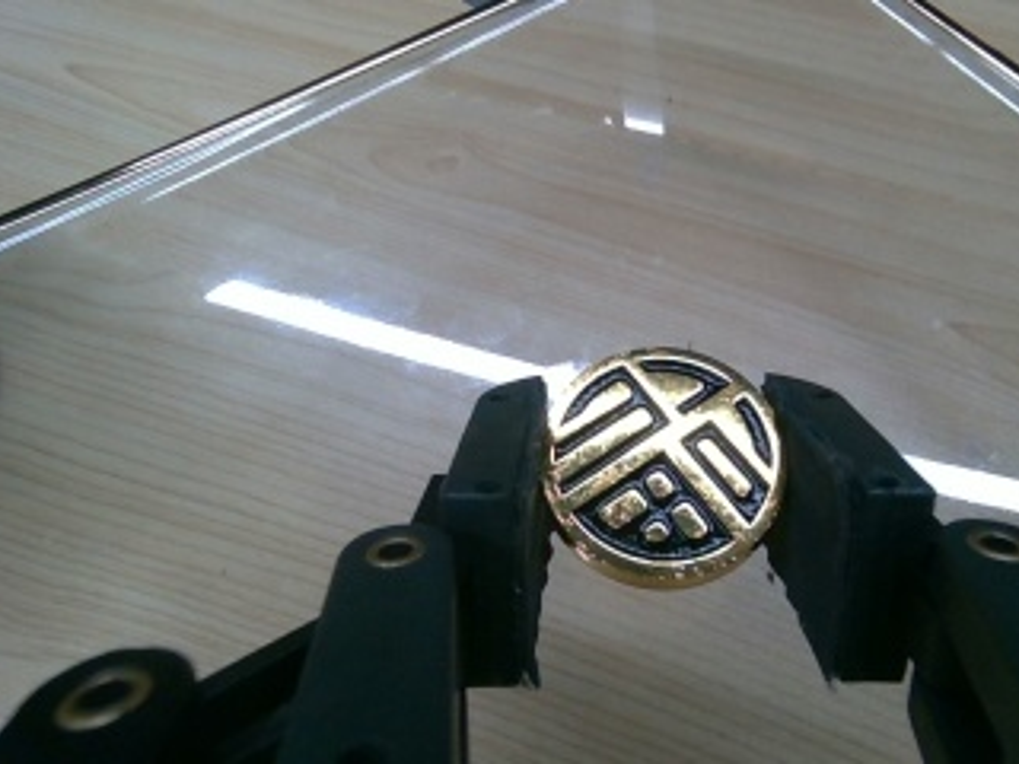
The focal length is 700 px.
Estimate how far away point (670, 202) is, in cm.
20.9
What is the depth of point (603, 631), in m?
0.15
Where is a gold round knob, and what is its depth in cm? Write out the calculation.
Pixel: (663, 475)
Edges: (663, 351), (663, 587)
Apparent size = 587 - 351 = 236 px
True size ~ 3.1 cm
Depth = focal length * true size / apparent size = 700 * 3.1 / 236 = 9.2 cm
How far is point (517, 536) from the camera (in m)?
0.07
